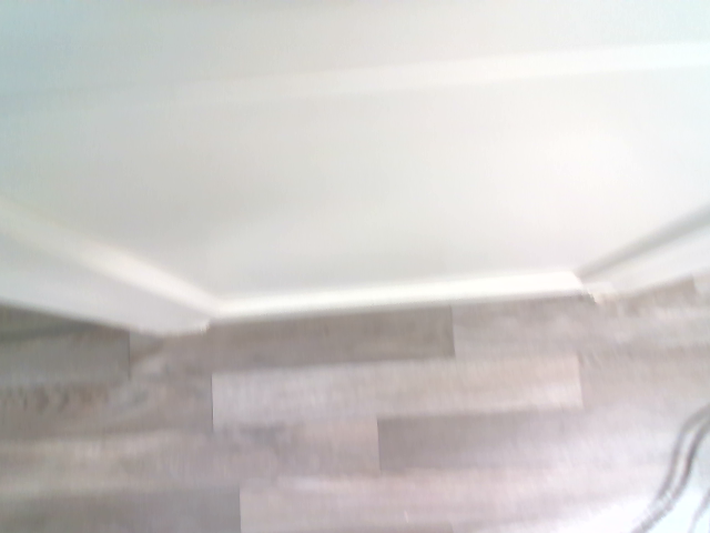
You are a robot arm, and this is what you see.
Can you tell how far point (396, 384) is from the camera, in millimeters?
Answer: Roughly 815 millimeters.
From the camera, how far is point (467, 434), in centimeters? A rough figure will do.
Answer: Roughly 81 centimeters from the viewpoint.
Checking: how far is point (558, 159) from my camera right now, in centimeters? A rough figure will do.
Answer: 32 centimeters or so.
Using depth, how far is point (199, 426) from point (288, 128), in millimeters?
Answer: I get 624 millimeters.
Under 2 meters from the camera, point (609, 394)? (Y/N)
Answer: Y
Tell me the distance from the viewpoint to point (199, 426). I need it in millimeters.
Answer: Looks like 811 millimeters.
